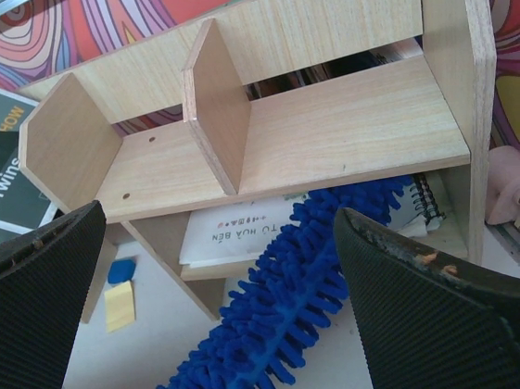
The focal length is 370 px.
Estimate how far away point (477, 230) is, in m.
0.314
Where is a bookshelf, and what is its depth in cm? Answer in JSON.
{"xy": [413, 115], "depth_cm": 30.9}
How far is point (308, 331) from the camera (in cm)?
26.7
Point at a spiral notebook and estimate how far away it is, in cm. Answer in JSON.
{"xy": [228, 233], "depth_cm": 45.3}
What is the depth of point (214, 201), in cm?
34.2
